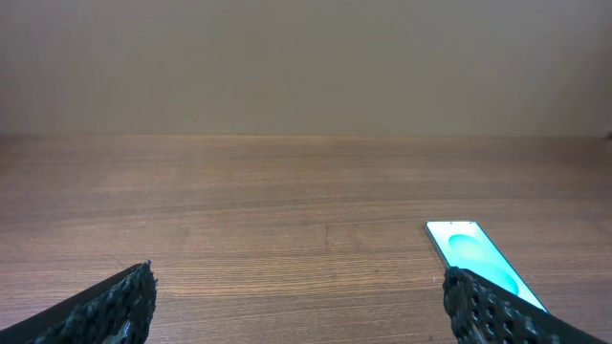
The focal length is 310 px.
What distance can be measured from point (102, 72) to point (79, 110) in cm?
9.2

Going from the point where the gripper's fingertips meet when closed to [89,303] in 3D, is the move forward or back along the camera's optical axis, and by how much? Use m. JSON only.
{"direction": "back", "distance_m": 0.027}

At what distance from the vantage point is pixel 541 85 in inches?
25.20

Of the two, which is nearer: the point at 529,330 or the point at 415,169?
the point at 529,330

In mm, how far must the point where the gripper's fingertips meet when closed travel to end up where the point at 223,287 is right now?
235

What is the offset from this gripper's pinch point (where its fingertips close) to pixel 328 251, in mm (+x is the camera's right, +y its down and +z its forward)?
(26, 56, 257)

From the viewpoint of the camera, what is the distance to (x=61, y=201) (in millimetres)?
408

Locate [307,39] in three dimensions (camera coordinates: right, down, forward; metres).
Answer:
(0.001, -0.236, 0.547)

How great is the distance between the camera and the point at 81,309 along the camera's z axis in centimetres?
6.6

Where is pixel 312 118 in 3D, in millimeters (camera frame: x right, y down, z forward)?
(11, -109, 625)

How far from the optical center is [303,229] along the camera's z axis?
1.256ft

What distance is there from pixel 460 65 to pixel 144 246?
0.62m

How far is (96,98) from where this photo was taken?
56.2cm

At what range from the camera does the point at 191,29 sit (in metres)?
0.52

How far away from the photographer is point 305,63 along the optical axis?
1.861 ft

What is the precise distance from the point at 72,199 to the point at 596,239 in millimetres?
690

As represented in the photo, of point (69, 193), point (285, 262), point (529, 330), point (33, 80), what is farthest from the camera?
point (33, 80)

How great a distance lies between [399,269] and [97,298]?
1.023 ft

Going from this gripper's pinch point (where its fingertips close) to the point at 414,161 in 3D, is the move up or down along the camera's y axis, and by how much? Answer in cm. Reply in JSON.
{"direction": "up", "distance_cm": 5.4}

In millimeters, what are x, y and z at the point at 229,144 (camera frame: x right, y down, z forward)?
(-144, -53, 582)

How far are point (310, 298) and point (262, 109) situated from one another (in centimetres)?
40.2

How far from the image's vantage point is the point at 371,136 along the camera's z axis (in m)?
0.65

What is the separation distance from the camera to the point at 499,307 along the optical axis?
7.3 centimetres

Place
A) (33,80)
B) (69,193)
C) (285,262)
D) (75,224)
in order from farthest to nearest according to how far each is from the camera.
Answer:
(33,80) → (69,193) → (75,224) → (285,262)

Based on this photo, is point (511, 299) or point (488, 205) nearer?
point (511, 299)

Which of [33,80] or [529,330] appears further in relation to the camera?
[33,80]

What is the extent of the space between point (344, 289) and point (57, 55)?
1.954ft
